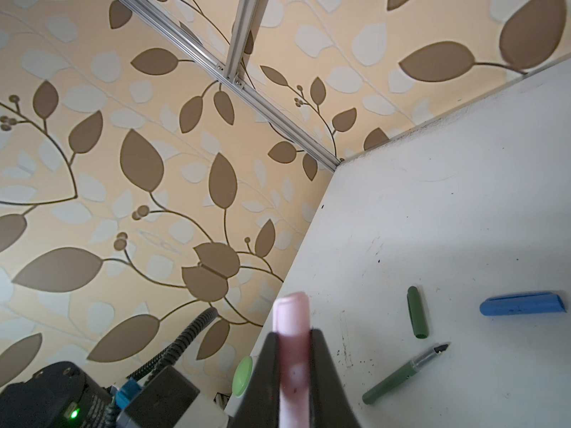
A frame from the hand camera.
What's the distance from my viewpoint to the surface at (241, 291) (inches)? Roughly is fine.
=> About 28 inches from the camera.
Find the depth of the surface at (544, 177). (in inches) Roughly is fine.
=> The camera is 10 inches from the surface at (544, 177).
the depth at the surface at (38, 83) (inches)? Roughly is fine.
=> Estimated at 22 inches.
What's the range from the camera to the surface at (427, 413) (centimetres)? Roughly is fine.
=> Its depth is about 24 centimetres.
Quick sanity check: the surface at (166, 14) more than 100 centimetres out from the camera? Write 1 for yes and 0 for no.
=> 0
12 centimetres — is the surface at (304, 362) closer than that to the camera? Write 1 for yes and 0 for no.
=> 1
